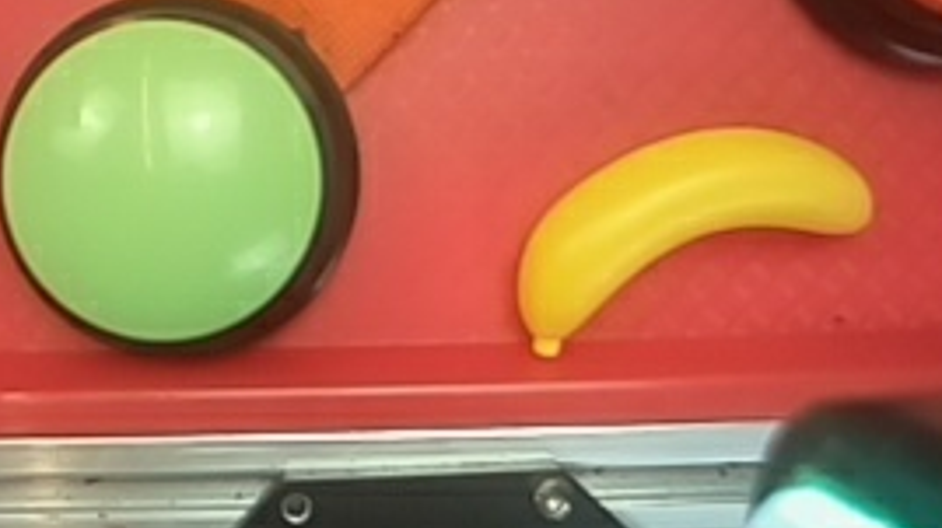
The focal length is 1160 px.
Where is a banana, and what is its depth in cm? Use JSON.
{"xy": [670, 194], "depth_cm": 26.5}
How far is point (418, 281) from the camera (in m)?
0.28
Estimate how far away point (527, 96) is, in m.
0.29
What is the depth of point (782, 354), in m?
0.28
